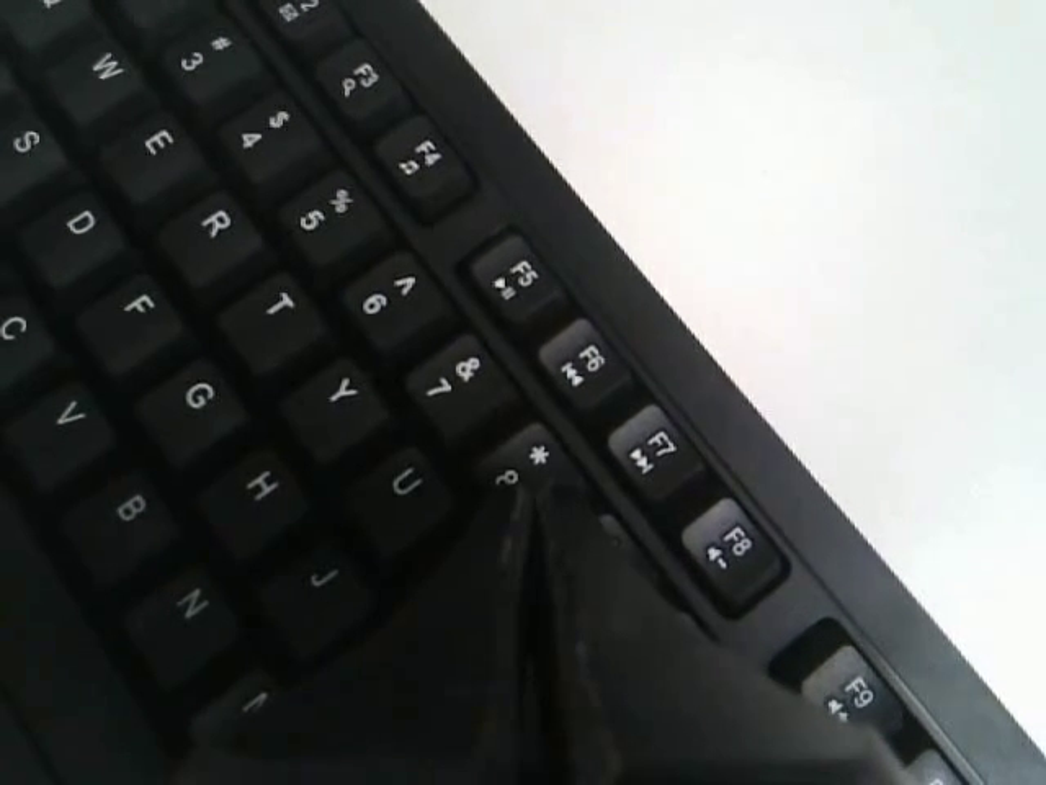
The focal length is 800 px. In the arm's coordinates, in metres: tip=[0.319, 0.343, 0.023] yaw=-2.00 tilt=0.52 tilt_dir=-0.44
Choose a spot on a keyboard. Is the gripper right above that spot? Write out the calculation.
Keyboard: at (314, 309)
Going straight down, the gripper lands at: (530, 578)
Gap right in the image ≈ -0.038 m
Gap up in the image ≈ 0.044 m
Image right, in the arm's axes = (cos(yaw), sin(yaw)) = (cos(-2.00), sin(-2.00)) = (-0.416, -0.909)
Image up, in the arm's axes = (-sin(yaw), cos(yaw)) = (0.909, -0.416)
Move = gap right * image right + gap up * image up = -0.038 * (-0.416, -0.909) + 0.044 * (0.909, -0.416) = (0.056, 0.016) m
New position = tip + move = (0.319, 0.343) + (0.056, 0.016) = (0.375, 0.359) m
Length of the move = sqrt(0.056^2 + 0.016^2) = 0.058 m
Lined up (within 0.02 m)? 0.058 >= 0.02, so no
